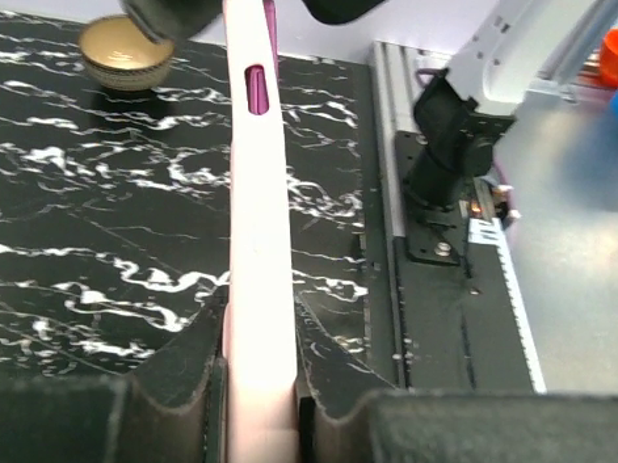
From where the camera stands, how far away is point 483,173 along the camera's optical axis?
1.742ft

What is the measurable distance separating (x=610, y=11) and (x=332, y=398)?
0.856 m

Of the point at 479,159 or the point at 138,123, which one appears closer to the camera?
the point at 479,159

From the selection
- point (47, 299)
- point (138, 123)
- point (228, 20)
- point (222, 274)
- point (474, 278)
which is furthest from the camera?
point (138, 123)

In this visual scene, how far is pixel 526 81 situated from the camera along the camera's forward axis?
461mm

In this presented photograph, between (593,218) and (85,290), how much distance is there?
0.587m

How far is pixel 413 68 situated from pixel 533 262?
0.350m

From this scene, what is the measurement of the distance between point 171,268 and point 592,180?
1.815 feet

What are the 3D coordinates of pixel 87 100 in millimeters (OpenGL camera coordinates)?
(-267, 158, -597)

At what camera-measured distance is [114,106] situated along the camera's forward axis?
1.965 ft

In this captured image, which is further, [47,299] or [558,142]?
[558,142]

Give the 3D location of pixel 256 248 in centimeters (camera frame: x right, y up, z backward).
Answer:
(-1.0, -0.3, -9.8)

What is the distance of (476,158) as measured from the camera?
0.507 meters

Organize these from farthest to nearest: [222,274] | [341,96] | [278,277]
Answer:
1. [341,96]
2. [222,274]
3. [278,277]

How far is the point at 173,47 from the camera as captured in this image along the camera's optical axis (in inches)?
23.66

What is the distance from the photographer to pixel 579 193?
67.0 centimetres

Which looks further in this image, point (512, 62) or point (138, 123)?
point (138, 123)

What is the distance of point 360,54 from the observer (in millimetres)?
820

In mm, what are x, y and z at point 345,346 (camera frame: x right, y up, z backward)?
(32, -103, -459)

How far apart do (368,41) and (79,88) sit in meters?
0.439

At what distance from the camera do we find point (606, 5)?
0.740m

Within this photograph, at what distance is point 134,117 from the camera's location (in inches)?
23.41

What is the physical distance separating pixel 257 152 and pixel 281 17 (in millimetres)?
723
